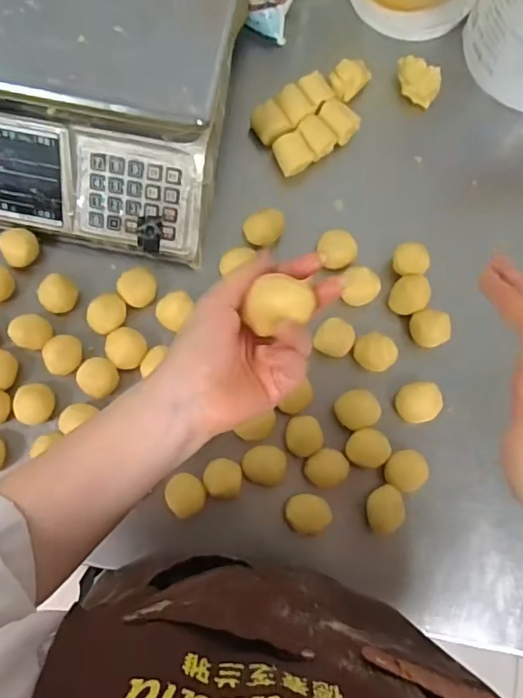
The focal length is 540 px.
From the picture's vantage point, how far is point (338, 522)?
23.30 inches

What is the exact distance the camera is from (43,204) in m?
0.59

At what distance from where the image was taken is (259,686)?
0.23m

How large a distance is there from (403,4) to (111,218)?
460 millimetres

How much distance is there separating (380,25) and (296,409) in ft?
1.68

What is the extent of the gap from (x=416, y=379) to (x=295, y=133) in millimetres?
312

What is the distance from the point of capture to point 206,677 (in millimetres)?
234

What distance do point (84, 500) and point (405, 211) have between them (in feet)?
1.67

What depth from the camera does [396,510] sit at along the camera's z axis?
566 mm

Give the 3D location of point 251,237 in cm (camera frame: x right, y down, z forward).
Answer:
(-1.4, -12.5, 63.2)

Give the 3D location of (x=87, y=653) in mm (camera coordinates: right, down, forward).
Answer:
(-78, 137, 230)

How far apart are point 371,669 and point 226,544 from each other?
13.34 inches

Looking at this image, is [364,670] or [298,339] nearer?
[364,670]

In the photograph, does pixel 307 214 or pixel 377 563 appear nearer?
pixel 377 563

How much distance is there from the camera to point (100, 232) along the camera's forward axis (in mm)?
602

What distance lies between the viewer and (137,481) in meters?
0.33

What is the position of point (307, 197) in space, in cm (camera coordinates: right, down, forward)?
(5.3, -18.1, 68.0)

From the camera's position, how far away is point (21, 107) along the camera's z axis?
21.65 inches

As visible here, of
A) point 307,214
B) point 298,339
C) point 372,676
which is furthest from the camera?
point 307,214

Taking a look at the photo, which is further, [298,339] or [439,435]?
[439,435]

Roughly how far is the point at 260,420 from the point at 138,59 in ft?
1.25

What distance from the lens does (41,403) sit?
1.829 feet

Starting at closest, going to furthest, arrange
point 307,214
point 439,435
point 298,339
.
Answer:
point 298,339
point 439,435
point 307,214
